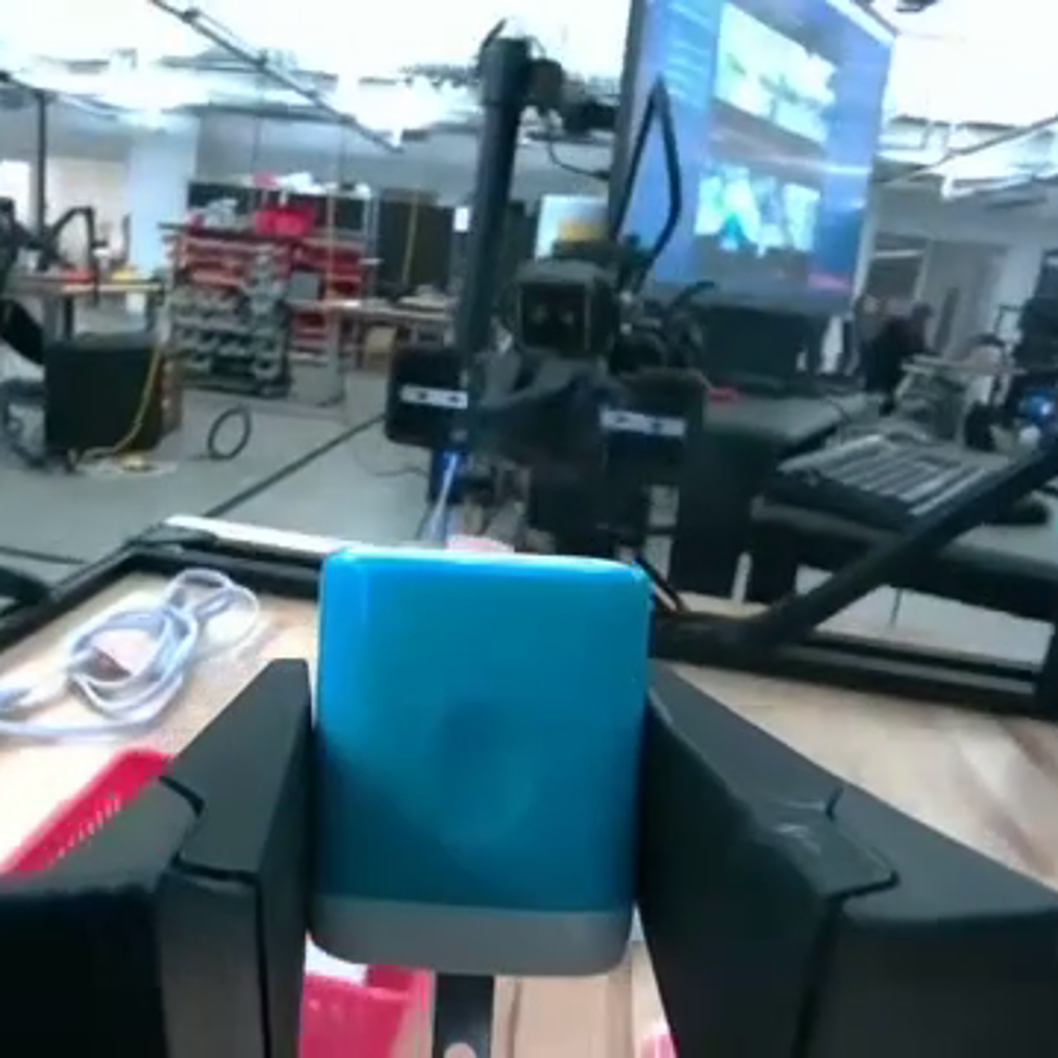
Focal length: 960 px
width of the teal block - 1.2 inches
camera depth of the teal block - 3.4 inches
